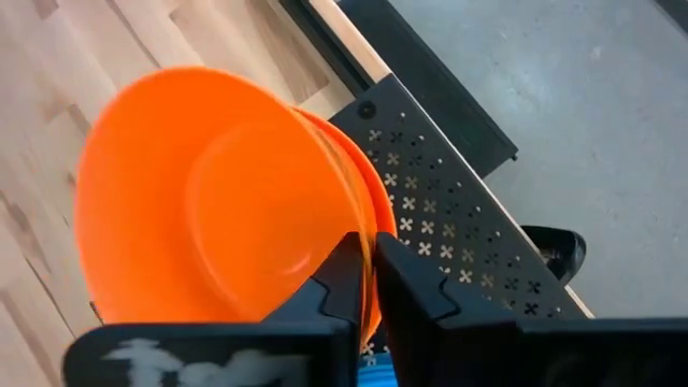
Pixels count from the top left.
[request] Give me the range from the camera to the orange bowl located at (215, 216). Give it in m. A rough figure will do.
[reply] 0.16 metres
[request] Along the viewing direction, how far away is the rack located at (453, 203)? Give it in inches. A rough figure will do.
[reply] 7 inches
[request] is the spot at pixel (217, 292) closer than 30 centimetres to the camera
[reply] Yes
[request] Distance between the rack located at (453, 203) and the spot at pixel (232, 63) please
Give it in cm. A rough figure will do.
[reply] 27 centimetres
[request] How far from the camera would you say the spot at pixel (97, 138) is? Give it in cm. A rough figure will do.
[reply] 13 centimetres
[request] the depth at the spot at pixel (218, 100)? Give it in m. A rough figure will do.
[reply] 0.13 metres
